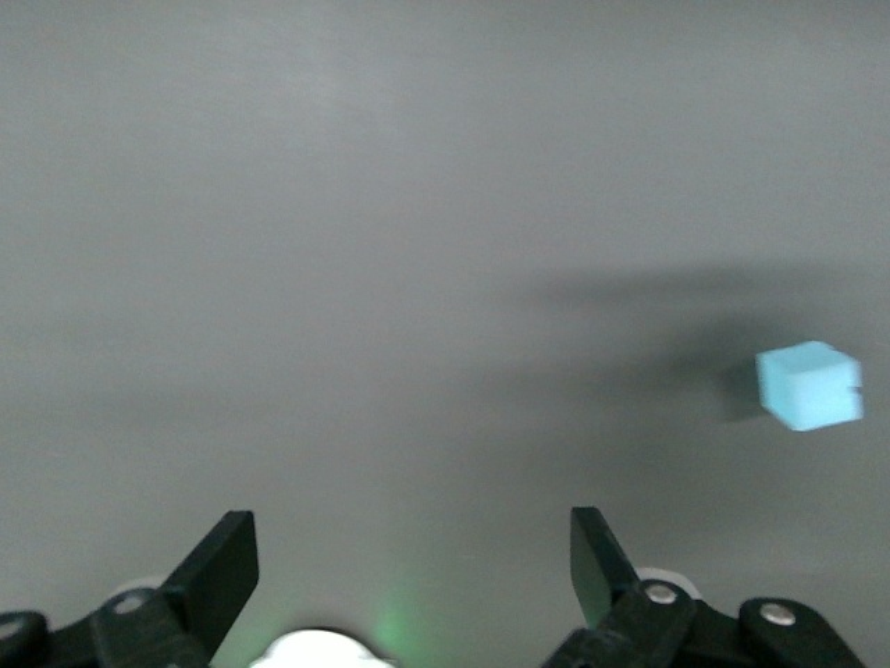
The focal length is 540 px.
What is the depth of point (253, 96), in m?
0.502
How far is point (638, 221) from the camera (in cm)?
52.0
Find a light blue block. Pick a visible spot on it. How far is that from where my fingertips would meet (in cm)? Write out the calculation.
Where the fingertips would meet: at (415, 543), depth ~ 16.4 cm
Light blue block: at (811, 383), depth ~ 50.5 cm
Ahead = object depth - fingertip depth = 50.5 - 16.4 = 34.1 cm
Right of the fingertips ~ 35.3 cm
Down from the fingertips ~ -2.1 cm
Straight-line distance = sqrt(ahead**2 + right**2 + down**2) = sqrt(34.1**2 + 35.3**2 + (-2.1)**2) = 49.1 cm
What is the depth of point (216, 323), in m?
0.573
